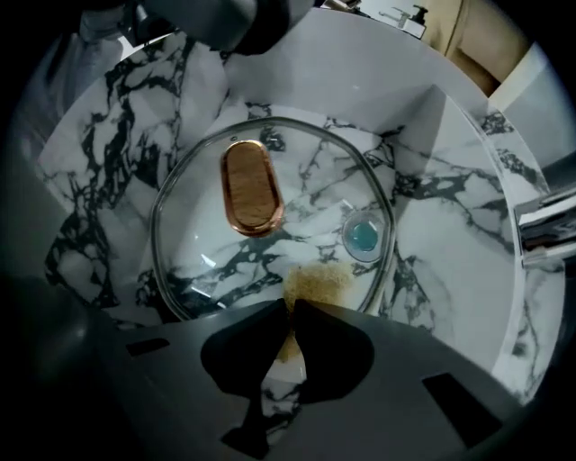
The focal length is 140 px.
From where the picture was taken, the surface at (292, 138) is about 18.0 centimetres away.
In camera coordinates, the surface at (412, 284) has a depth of 10.1 centimetres.
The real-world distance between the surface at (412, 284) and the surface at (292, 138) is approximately 23.8 centimetres.
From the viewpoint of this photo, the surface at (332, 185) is 16.6 centimetres away.
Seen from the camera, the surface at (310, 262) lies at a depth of 14.5 centimetres.
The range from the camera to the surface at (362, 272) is 14.5 centimetres.
